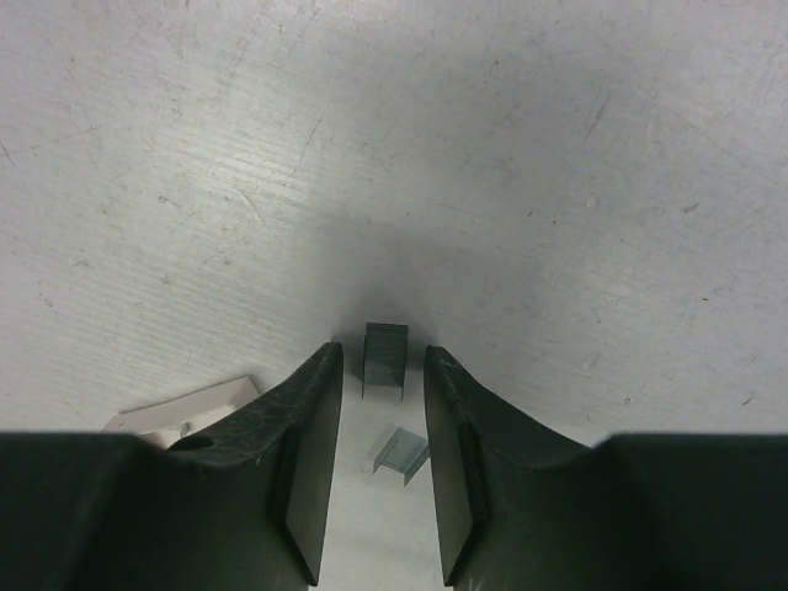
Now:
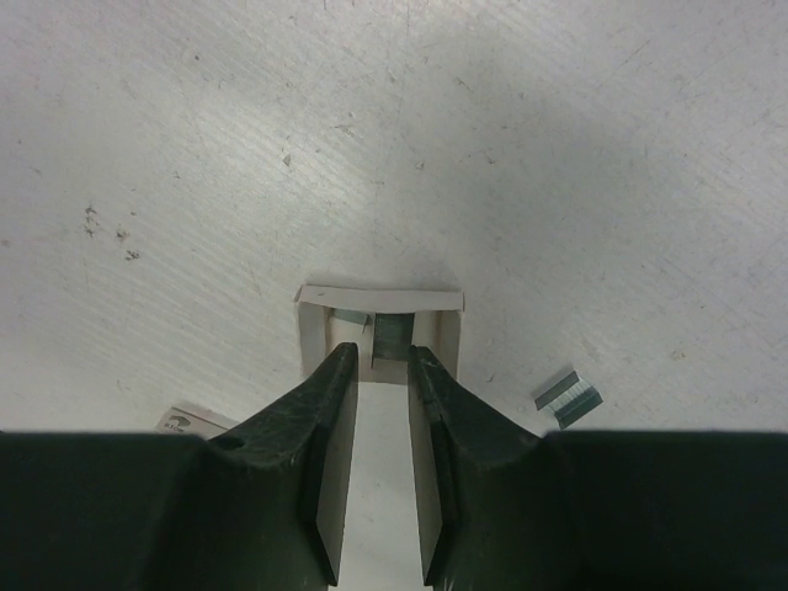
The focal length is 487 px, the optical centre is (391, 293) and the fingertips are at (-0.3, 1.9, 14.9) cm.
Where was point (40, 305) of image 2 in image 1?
out of view
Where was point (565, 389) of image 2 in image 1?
[392, 447]
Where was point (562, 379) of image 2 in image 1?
[389, 438]
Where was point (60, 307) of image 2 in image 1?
out of view
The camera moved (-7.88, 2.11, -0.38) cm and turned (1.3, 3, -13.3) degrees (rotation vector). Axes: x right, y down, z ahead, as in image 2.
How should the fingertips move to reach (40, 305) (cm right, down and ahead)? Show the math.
In image 1: out of view, so can't triangulate
Depth ~ 17.6 cm
Right of the camera ~ -12.9 cm
Down from the camera ~ 0.4 cm
Offset = (right, down, depth) - fingertips = (-12.9, 0.4, 17.6) - (-0.3, 1.9, 14.9) = (-12.6, -1.5, 2.7) cm
Is that point where the fingertips would close? no
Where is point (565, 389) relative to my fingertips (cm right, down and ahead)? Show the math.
In image 1: (392, 447)
Lens distortion: small
With the camera's turn undone = (392, 447) rotated by (-1.3, -3, 13.3) degrees = (329, 453)
Disparity in x = 329 - 565 = -236 px
Pixels from centre = 329 - 391 = -62 px
Depth = (focal length * move right - pixels from centre * move ahead) / disparity = (487 * (-7.88) - (-62) * (-0.38)) / (-236) = (-3837.56 - 23.56) / (-236) = -3861.12 / (-236) = 16.4 cm
Right of the camera = (x - centre x) * depth / focal length = (565 - 391) * 16.4 / 487 = 5.9 cm
Down from the camera = (y - centre y) * depth / focal length = (389 - 293) * 16.4 / 487 = 3.2 cm
Offset = (right, down, depth) - fingertips = (5.9, 3.2, 16.4) - (-0.3, 1.9, 14.9) = (6.2, 1.3, 1.5) cm
Is that point where the fingertips would close? no
